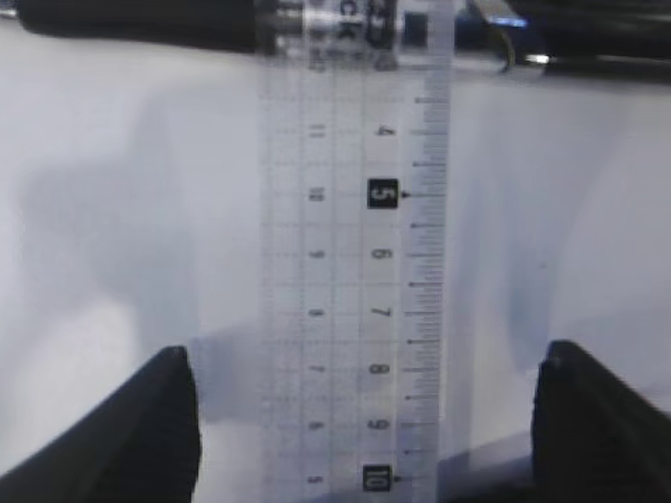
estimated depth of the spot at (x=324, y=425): 0.131 m
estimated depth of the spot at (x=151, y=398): 0.100 m
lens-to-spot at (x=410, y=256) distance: 0.123 m
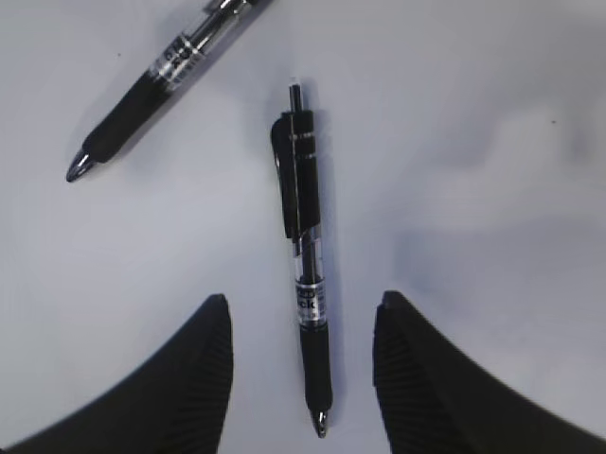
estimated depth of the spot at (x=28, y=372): 0.216 m
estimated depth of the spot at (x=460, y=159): 0.168 m
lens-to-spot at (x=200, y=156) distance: 0.178 m
